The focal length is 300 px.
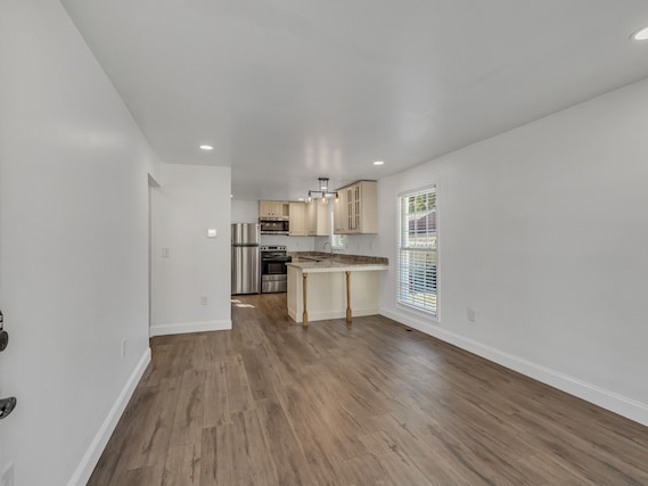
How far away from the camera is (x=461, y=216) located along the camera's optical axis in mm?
3624

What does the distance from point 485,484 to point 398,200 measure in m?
3.67

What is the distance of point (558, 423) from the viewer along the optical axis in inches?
84.2

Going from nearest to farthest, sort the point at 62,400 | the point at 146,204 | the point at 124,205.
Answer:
the point at 62,400 < the point at 124,205 < the point at 146,204

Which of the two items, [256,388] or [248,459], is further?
[256,388]

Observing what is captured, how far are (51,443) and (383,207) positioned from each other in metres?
4.63

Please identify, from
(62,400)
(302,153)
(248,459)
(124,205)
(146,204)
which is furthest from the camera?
(302,153)

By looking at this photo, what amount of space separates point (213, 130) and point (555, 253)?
10.9ft

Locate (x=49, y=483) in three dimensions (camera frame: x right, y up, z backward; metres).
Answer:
(-1.16, -1.02, -1.20)

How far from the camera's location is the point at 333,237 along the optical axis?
7.14 metres

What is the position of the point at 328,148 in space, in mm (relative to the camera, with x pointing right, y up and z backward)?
(43, 1089, -3406)

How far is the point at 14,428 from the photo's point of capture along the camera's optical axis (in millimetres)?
990

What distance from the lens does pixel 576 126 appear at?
2.53m

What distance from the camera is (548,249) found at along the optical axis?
8.99ft

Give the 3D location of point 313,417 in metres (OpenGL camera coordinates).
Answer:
(-0.08, -1.27, -2.15)

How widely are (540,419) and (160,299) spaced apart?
419 cm

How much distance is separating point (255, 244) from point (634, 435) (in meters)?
6.38

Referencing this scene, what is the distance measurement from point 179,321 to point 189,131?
8.49 feet

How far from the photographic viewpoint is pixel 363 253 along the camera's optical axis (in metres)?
5.67

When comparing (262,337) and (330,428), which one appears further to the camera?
(262,337)

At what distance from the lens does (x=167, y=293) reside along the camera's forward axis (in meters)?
3.95

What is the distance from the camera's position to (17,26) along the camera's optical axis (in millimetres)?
1006

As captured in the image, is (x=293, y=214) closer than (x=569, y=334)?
No
